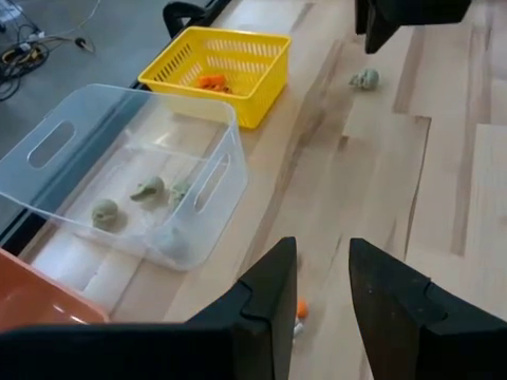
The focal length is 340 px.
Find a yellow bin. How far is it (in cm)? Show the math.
Pixel: (208, 52)
Endpoints: (170, 43), (282, 88)
Span in pixels = √((282 - 170)² + (88 - 43)²) = 121 px
True span ≈ 15.5 cm
Distance = focal length × true span / span in pixels = 340 × 15.5 / 121 = 43.6 cm
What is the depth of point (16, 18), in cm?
279.7
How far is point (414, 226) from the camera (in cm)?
29.4
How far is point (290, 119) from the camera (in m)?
0.39
